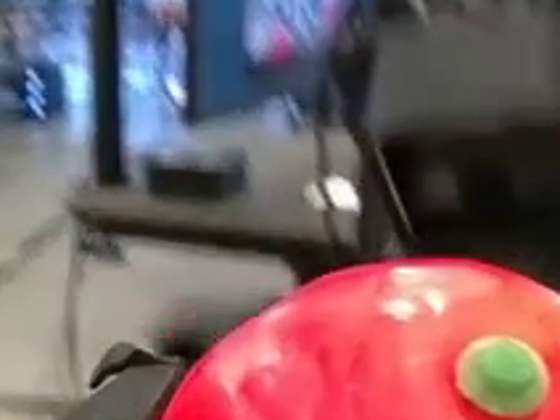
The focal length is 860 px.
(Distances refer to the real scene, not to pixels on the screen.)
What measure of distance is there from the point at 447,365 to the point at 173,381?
0.112ft

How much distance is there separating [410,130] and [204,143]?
3.428ft

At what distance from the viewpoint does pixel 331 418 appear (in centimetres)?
7.3

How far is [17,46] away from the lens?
6.082m

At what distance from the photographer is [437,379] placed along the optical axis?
7.3 cm

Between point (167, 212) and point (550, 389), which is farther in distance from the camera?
point (167, 212)

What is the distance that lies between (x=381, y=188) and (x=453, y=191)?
16 millimetres

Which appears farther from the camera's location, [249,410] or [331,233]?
[331,233]

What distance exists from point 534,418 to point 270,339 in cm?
2.5

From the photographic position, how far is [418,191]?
194mm

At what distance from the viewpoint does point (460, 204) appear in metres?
0.194

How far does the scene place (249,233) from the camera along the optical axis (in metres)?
1.074

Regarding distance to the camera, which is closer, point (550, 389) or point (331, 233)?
point (550, 389)

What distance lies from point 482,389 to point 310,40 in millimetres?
1230

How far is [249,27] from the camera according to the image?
1.101 metres

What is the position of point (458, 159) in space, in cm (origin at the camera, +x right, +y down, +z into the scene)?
(3.9, -1.1, 18.7)

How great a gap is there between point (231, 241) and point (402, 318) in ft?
3.312

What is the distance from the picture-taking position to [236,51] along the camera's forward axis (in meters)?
1.071

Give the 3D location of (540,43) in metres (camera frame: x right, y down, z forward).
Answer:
(0.058, -0.037, 0.190)

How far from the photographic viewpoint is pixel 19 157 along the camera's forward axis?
577.4 cm

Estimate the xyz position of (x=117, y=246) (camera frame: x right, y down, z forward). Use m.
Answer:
(-0.227, 0.053, 1.211)
